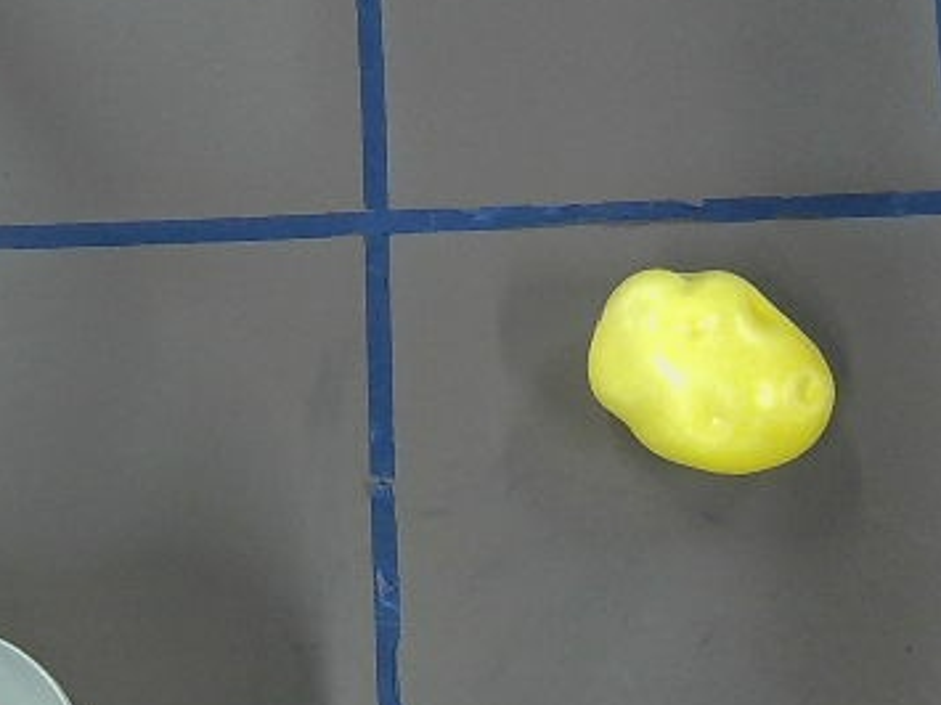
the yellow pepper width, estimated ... 0.090 meters
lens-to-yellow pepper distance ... 0.446 meters
